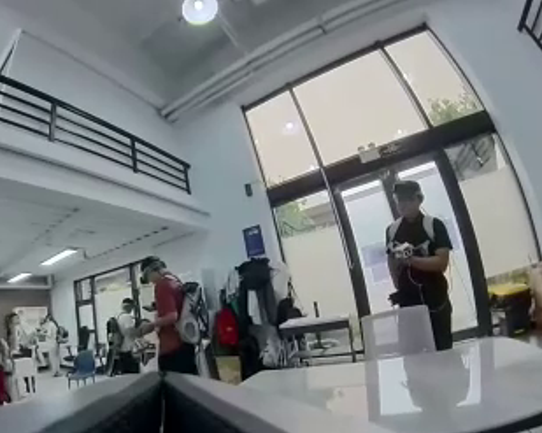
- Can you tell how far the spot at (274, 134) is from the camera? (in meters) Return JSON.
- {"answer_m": 4.818}
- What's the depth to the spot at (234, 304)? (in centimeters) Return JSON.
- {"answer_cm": 370.4}
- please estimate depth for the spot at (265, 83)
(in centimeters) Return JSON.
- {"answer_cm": 487.6}
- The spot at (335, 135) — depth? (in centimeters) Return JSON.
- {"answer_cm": 445.1}
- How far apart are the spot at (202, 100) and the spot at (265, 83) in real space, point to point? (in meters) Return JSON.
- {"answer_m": 1.208}
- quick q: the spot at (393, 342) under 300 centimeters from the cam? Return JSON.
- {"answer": true}
